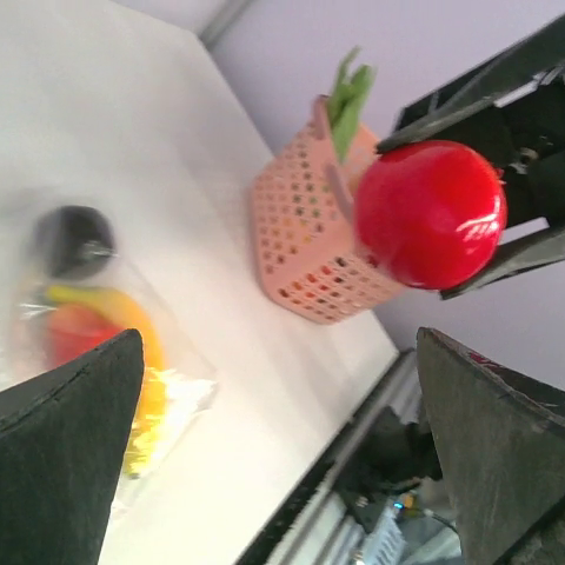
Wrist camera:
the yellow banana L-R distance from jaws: left by 14.3 centimeters
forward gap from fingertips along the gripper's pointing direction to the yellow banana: 15.2 centimeters
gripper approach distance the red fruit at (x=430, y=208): 8.0 centimeters
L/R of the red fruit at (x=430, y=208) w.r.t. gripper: right
